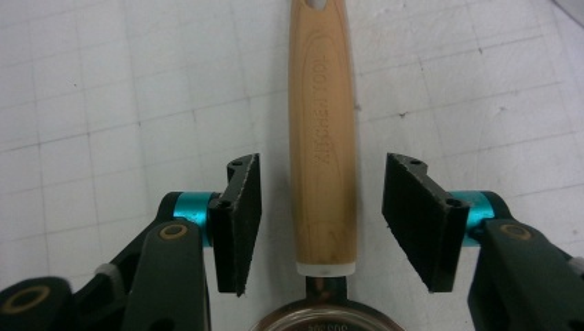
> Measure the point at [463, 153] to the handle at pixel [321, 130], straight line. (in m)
0.057
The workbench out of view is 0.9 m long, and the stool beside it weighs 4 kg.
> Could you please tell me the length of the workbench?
0.9 m
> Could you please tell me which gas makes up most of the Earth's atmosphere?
Nitrogen makes up most of the Earth's atmosphere.
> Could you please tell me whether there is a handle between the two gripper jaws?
Yes, there is a handle between the two jaws.
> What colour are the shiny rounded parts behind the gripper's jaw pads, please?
They are a bright teal blue.
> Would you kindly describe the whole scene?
A light brown, wooden-looking handle lies upright in the picture between two open black gripper jaws. Its lower end has a pale band and joins a dark metal neck, leading to a round, shiny metal part that is cut off by the bottom edge. The surface underneath is whitish with a faint grid of lines.
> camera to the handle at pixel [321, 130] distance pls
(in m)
0.101
